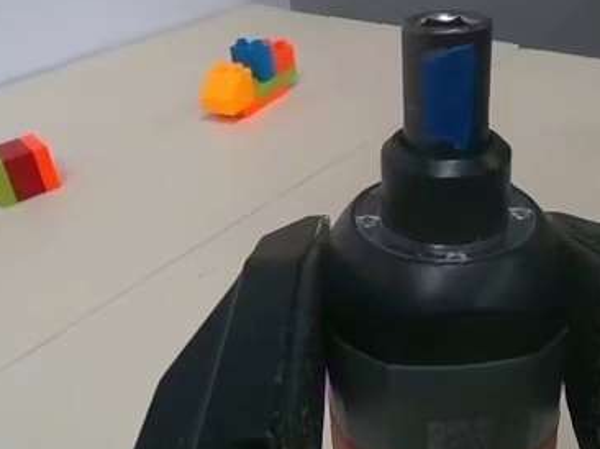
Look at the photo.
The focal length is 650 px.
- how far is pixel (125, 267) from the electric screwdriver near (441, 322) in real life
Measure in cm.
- 30.2 cm
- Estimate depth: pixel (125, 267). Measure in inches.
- 14.0 in
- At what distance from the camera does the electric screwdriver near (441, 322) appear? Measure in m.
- 0.074 m
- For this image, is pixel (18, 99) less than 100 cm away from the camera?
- yes
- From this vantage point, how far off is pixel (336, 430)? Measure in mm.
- 93 mm
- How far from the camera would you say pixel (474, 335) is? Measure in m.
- 0.074 m
